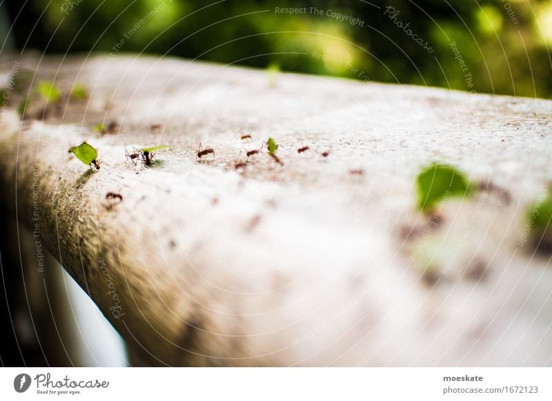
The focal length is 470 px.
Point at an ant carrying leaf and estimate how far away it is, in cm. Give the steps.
Location: (86, 155)
Endpoints: (74, 146), (99, 165)
Span in pixels = √((99 - 74)² + (165 - 146)²) = 31 px
True span ≈ 1.4 cm
Distance = focal length × true span / span in pixels = 470 × 1.4 / 31 = 21.2 cm
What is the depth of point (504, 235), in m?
0.171
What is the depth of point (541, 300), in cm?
17.1
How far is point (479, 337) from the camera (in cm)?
16.6
